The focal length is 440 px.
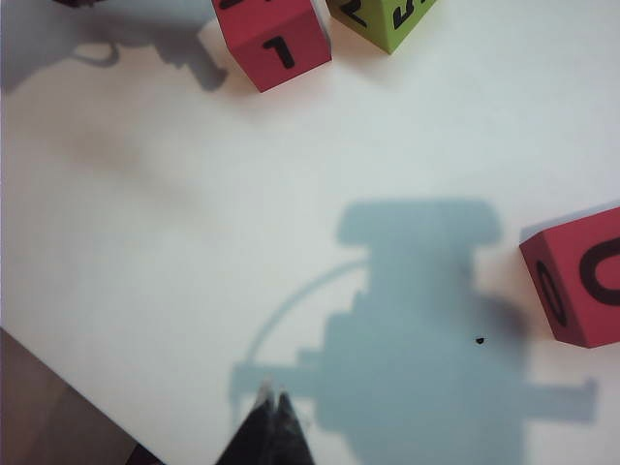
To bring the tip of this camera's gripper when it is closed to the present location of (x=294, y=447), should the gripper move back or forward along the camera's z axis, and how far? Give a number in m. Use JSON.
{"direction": "back", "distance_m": 0.017}

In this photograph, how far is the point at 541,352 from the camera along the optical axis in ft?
0.719

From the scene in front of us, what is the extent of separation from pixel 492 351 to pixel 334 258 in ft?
0.312

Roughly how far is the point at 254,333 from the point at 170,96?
0.169m

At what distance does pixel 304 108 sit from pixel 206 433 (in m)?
0.201

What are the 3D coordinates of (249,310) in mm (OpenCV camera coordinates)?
(-39, 47, 260)

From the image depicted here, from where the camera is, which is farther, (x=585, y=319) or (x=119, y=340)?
(x=119, y=340)

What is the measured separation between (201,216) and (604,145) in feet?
0.753

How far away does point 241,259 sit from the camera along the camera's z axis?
0.875ft

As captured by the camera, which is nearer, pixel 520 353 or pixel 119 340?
pixel 520 353

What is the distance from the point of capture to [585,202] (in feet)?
0.740

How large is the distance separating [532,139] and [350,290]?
127 mm

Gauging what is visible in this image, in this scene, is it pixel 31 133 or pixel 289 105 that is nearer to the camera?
pixel 289 105

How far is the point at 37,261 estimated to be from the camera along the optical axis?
0.304 metres

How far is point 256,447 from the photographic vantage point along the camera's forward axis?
0.258ft

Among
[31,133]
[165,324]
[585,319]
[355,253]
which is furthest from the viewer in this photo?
[31,133]

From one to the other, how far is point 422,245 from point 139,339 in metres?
0.181

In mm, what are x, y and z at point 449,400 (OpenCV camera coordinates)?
(68, 86, 225)

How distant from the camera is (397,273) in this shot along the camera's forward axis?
0.796 ft

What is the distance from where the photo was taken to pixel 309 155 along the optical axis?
0.267 metres

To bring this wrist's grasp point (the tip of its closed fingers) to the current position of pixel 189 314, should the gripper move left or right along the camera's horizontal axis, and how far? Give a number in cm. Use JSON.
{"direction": "left", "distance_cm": 6.8}

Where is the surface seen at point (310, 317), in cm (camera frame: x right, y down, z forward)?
(-0.3, 4.9, 25.0)

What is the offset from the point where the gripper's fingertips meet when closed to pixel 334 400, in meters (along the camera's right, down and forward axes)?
(0.019, 0.055, 0.144)

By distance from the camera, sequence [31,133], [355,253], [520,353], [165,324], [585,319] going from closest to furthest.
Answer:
[585,319] < [520,353] < [355,253] < [165,324] < [31,133]

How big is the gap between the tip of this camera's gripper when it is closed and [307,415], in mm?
159

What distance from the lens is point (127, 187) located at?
29.6 cm

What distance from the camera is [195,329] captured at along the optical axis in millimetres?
267
